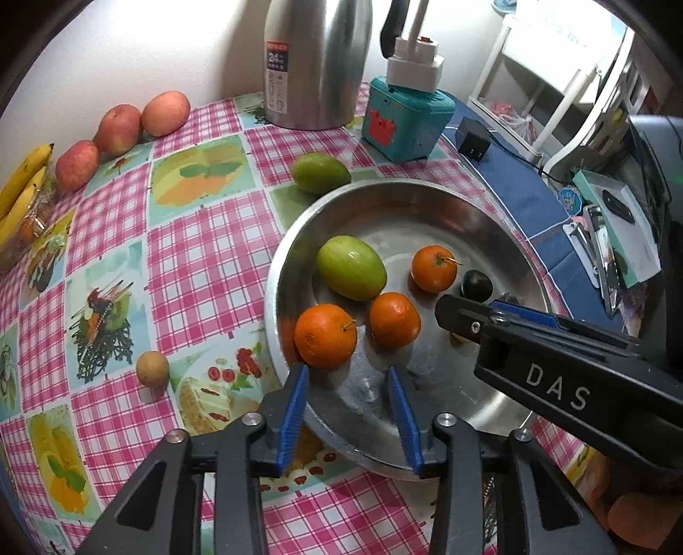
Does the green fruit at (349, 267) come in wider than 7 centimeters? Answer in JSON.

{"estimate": false}

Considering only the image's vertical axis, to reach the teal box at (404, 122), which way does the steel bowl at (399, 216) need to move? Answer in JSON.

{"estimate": "up"}

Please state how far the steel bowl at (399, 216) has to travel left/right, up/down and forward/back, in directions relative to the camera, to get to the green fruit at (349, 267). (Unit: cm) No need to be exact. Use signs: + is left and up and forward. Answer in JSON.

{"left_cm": 5, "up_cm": -5, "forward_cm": -6}

